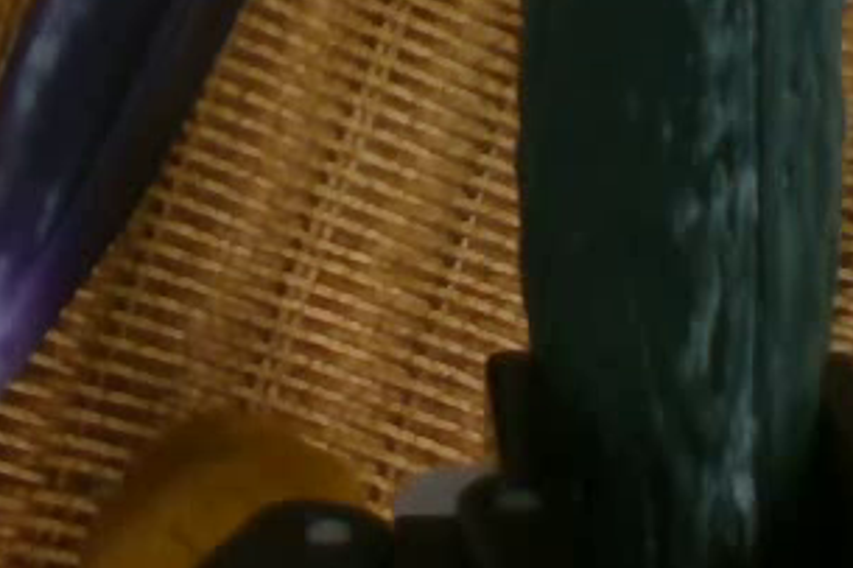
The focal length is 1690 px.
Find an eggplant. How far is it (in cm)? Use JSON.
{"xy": [74, 144], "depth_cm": 34.5}
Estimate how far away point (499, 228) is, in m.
0.358
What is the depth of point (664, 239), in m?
0.146
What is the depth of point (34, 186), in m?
0.343
